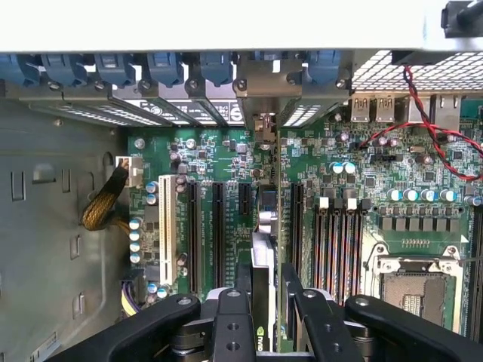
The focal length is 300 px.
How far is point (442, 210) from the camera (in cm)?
23.0
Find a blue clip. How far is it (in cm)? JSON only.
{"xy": [216, 68], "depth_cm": 11.3}
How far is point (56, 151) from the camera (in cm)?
16.7
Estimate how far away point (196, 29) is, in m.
0.083
